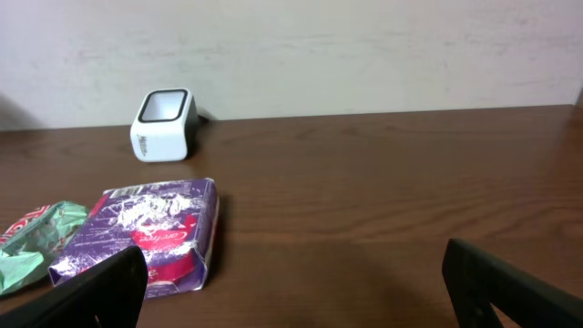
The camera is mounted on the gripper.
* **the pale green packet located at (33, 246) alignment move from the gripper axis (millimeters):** left: 248, then down: 120
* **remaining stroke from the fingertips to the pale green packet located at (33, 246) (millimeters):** 150
